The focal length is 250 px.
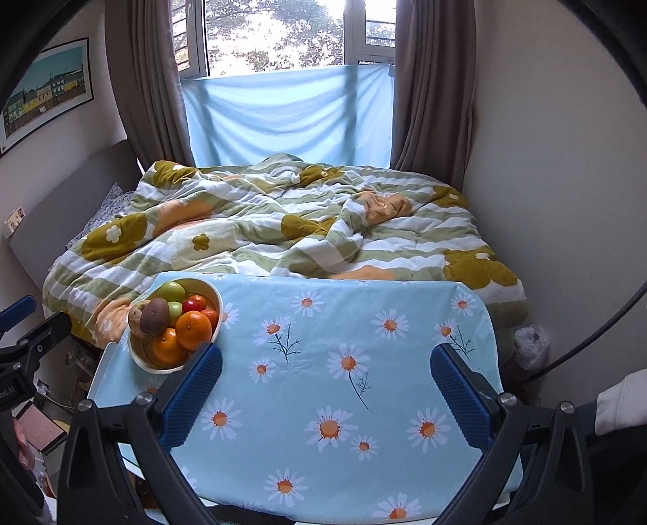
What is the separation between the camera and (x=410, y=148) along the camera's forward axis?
1.226m

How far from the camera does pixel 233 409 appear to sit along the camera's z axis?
0.302 meters

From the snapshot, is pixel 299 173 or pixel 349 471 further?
pixel 299 173

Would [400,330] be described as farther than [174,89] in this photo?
No

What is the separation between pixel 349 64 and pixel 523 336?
157.8 centimetres

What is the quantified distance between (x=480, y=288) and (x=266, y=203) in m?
0.809

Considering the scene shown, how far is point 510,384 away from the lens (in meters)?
0.643

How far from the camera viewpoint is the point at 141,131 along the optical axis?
106.5 centimetres

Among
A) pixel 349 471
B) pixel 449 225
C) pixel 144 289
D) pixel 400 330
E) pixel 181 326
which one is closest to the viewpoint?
pixel 349 471

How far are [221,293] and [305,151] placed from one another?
1.297 meters

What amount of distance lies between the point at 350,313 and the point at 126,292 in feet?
2.649

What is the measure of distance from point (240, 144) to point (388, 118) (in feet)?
3.162

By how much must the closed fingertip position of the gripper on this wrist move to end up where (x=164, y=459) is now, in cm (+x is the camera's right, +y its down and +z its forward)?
(-4.2, 1.1, -8.9)

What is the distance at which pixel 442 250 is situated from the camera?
746 millimetres

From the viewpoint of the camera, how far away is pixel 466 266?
619mm

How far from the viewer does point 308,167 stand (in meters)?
1.233

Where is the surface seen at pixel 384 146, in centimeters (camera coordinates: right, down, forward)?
(39.3, -83.4, 141.3)

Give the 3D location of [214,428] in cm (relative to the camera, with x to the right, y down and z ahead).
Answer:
(-15.6, 21.7, 27.9)

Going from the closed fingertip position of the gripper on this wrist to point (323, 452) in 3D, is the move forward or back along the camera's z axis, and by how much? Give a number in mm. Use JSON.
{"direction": "forward", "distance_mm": 133}

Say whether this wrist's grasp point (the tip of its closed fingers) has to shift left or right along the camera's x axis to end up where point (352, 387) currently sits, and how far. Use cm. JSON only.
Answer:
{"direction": "right", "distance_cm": 3.9}

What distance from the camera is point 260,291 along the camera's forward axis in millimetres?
454

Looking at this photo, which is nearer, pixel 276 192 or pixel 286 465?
pixel 286 465

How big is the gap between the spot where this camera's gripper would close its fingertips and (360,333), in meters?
0.272

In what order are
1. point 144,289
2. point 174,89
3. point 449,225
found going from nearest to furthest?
point 144,289 → point 449,225 → point 174,89

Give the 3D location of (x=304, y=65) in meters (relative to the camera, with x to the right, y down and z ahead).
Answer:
(-0.113, -1.221, 1.046)

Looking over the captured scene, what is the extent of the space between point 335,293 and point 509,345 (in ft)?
2.002

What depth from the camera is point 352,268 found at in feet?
2.427
